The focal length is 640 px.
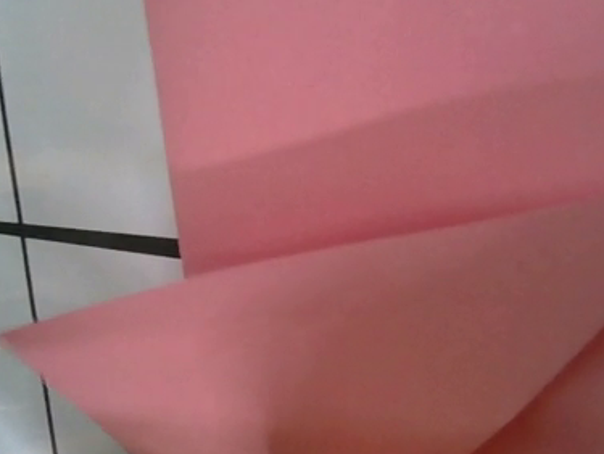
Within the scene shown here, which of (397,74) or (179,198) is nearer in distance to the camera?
(397,74)

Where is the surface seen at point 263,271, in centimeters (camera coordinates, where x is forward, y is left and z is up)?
(8.9, 0.5, -0.6)

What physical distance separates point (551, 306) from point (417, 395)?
2.0cm

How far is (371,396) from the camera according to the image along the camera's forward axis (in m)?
0.082

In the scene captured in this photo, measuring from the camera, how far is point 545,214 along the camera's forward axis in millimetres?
68

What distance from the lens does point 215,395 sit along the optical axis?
9.7cm

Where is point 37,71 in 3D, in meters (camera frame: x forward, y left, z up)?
(0.155, 0.065, 0.038)

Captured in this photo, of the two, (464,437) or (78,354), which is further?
(78,354)

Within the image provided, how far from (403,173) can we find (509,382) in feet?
0.095

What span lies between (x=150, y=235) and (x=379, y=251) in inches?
2.59

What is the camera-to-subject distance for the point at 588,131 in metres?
0.067

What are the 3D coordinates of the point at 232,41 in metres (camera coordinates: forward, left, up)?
(0.103, 0.011, 0.029)

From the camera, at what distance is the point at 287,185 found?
3.87 inches

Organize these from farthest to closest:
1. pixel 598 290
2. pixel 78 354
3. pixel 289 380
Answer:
pixel 78 354 → pixel 289 380 → pixel 598 290

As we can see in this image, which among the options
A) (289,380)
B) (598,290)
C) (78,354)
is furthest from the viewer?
(78,354)

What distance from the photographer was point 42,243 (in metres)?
0.169

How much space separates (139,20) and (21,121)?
64mm

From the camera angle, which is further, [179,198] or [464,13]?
[179,198]

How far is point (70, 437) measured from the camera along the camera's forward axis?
0.176m

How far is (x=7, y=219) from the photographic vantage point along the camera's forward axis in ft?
0.605

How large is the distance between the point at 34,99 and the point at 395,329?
0.121 m

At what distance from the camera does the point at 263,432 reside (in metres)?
0.092

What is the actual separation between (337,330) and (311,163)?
0.084 ft
